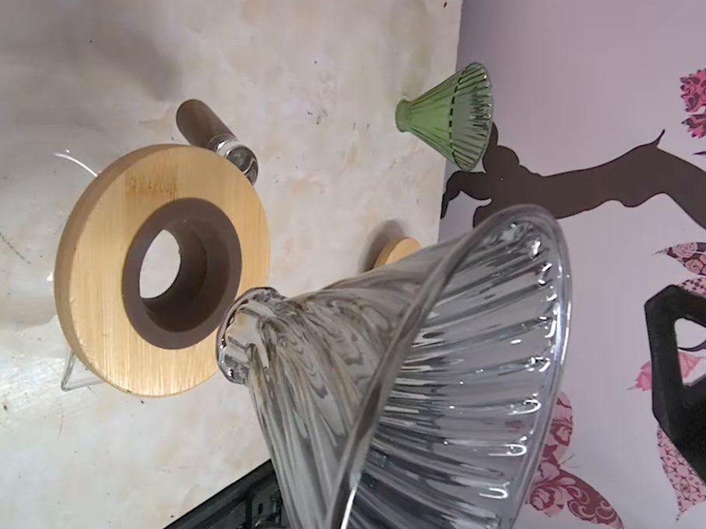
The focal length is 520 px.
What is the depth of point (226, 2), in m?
0.355
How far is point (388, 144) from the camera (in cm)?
54.8
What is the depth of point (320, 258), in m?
0.492
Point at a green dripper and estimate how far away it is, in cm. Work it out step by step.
Location: (448, 115)
Opposite edges: (435, 87), (476, 164)
Size in the image = √((476 − 435)² + (164 − 87)²) = 87 px
Actual size ≈ 8.3 cm
Depth = focal length × actual size / size in the image = 520 × 8.3 / 87 = 49.6 cm
